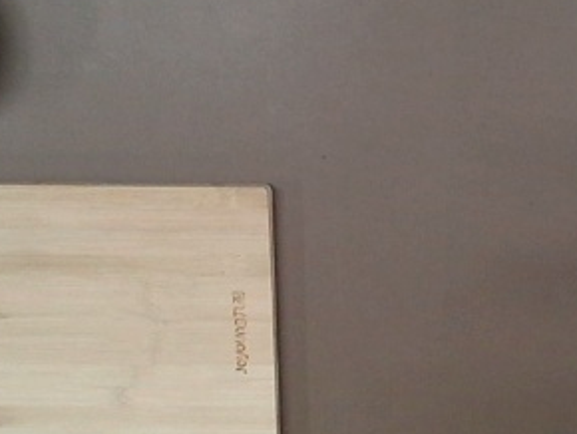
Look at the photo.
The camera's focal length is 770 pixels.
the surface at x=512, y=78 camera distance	57.2 cm.
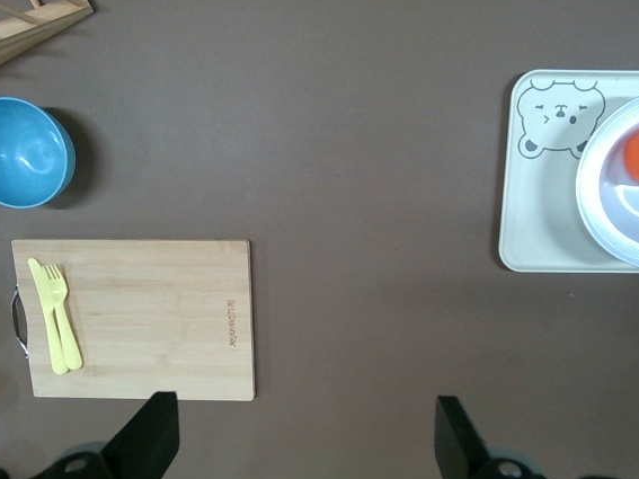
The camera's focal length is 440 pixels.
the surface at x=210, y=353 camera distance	62.9 cm.
